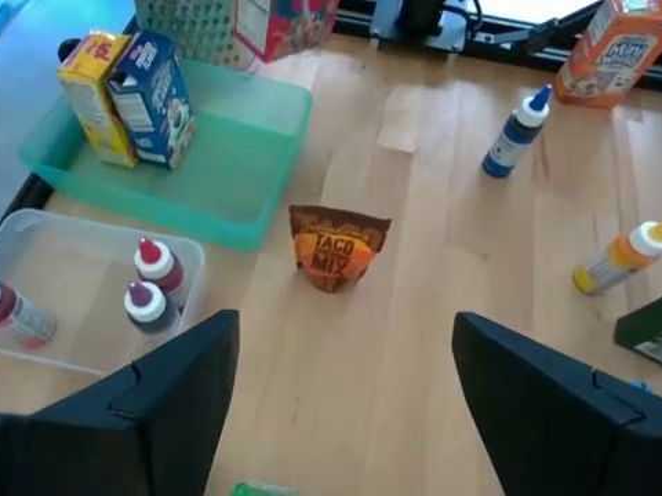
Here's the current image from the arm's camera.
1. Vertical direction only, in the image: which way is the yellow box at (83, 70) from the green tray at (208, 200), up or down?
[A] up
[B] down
A
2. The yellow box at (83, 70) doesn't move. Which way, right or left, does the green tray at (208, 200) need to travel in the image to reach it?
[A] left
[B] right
A
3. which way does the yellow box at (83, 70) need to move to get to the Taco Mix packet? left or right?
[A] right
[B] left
A
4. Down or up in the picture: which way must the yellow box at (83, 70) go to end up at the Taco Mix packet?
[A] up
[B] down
B
